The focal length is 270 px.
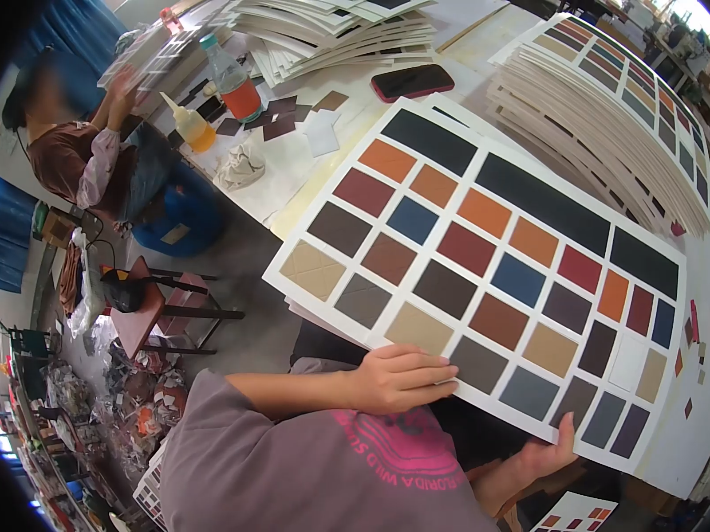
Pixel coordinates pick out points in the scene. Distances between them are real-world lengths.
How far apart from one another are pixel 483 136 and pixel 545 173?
11.9 centimetres

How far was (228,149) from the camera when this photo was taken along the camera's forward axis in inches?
19.48

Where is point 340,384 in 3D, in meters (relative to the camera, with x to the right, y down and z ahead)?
(-0.020, 0.144, 0.308)

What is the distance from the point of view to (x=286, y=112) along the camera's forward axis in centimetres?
49.3

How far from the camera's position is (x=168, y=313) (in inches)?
45.74

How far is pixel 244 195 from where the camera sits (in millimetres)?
455

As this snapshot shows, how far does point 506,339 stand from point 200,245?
1324 mm

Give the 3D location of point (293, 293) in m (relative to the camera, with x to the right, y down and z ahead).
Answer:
(-0.074, 0.034, 0.324)

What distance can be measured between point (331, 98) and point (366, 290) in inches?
16.30

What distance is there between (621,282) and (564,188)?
0.569 feet

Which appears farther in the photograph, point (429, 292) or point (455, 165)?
point (455, 165)

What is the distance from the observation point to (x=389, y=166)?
1.155ft

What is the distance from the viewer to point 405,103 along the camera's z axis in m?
0.381

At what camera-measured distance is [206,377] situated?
0.296 metres

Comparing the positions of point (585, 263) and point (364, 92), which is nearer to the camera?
point (585, 263)

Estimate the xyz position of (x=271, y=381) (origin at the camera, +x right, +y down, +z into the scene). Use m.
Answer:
(-0.118, 0.159, 0.342)

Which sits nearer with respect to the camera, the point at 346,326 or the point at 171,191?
the point at 346,326

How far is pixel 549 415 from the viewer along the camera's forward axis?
227 mm

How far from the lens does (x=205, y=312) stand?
1106 millimetres

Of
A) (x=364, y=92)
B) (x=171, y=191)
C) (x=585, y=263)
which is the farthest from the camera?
(x=171, y=191)

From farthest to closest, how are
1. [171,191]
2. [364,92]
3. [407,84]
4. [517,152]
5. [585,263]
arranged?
[171,191] → [407,84] → [364,92] → [517,152] → [585,263]

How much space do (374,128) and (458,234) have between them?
0.659 feet

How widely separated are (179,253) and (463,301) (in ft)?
4.477
